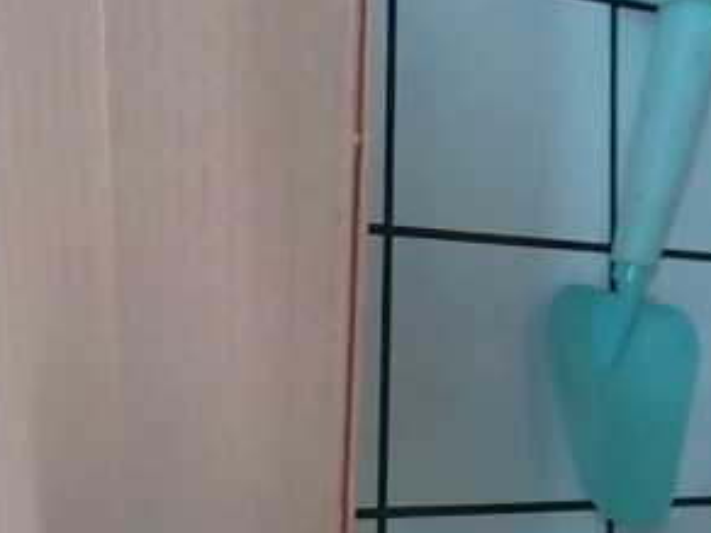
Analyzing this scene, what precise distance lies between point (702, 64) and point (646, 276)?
3.19 inches

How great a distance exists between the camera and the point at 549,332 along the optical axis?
0.38 metres

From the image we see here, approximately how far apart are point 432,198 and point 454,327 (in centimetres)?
4.7

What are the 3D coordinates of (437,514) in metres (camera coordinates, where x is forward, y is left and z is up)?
(0.347, -0.029, -0.089)

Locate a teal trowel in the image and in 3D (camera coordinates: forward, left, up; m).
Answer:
[631, 405], at (0.377, -0.104, -0.053)

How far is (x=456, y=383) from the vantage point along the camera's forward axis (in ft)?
1.16

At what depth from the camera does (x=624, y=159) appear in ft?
1.30

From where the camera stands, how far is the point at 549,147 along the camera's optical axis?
0.38m

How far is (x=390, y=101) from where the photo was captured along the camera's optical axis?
0.35 m

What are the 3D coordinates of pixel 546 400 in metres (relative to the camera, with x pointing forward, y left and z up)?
(0.373, -0.071, -0.051)

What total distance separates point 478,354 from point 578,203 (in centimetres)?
7.4

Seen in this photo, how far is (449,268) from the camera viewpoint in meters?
0.36

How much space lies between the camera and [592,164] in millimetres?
390

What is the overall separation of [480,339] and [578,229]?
6.2 cm

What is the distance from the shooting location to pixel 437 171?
0.36 m
